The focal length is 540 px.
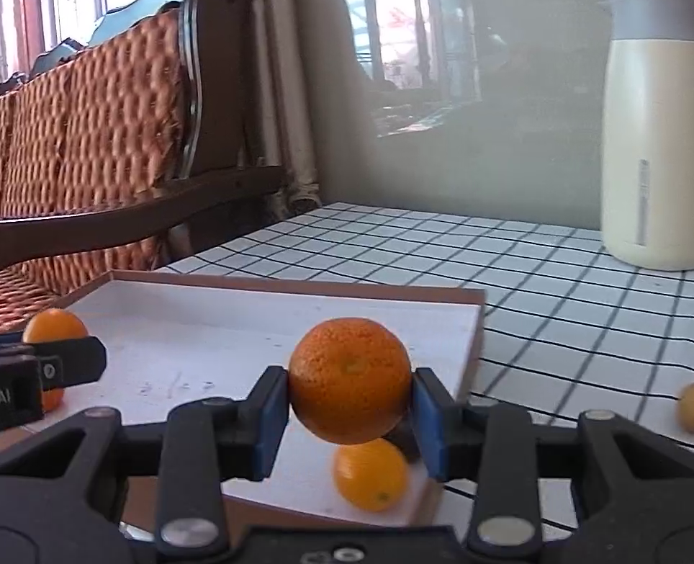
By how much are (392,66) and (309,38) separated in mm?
175

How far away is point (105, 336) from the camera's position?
0.441m

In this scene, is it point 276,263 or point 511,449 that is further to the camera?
point 276,263

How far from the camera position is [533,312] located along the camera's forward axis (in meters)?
0.418

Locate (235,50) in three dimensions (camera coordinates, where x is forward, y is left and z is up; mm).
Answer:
(785, 178, 366)

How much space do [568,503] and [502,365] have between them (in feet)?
0.451

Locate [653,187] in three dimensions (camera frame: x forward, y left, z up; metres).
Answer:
(0.430, -0.280, 0.083)

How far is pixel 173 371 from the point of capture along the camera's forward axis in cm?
38.1

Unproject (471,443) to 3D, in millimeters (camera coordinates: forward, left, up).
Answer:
(96, -23, -30)

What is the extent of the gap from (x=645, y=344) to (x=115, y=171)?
0.851m

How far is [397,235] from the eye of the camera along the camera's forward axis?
2.131 feet

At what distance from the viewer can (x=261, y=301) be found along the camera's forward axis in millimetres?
416

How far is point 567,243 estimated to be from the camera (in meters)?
0.553

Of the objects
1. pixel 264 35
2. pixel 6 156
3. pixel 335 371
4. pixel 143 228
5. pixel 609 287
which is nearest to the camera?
pixel 335 371

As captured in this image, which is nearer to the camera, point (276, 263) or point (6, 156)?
point (276, 263)

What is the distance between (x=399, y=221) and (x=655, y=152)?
1.165 feet

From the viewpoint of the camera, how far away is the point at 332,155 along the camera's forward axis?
0.867 m

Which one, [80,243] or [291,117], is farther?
[291,117]

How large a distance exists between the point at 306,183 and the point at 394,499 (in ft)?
2.292

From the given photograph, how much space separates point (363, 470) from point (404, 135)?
61.9 centimetres

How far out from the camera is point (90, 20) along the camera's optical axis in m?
1.431

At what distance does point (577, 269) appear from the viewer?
485 millimetres

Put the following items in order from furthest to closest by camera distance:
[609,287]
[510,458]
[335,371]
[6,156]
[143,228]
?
1. [6,156]
2. [143,228]
3. [609,287]
4. [335,371]
5. [510,458]
